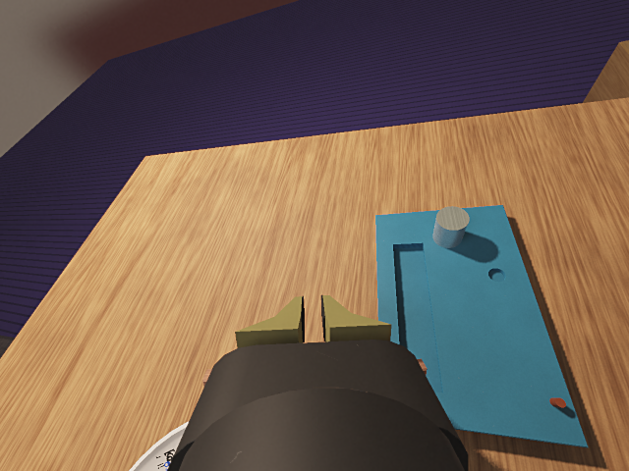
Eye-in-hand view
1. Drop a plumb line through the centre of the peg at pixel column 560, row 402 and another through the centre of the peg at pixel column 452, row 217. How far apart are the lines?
Approximately 0.11 m
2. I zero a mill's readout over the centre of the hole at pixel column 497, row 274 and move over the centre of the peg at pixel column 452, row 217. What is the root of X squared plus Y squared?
Approximately 0.04 m
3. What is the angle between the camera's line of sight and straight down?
Approximately 36°
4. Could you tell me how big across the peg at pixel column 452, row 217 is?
Approximately 0.02 m
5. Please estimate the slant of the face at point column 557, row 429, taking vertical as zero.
Approximately 90°
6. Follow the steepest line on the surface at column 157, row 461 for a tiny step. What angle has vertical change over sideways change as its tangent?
Approximately 34°
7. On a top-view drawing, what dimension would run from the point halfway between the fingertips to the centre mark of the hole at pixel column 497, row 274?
Approximately 0.12 m
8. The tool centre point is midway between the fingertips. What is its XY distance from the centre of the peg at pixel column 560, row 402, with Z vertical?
Approximately 0.13 m
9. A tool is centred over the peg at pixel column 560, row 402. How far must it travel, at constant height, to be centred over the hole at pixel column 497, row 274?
Approximately 0.07 m
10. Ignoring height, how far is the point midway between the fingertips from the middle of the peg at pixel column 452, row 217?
Approximately 0.11 m
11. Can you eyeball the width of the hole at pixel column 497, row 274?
Approximately 0.01 m
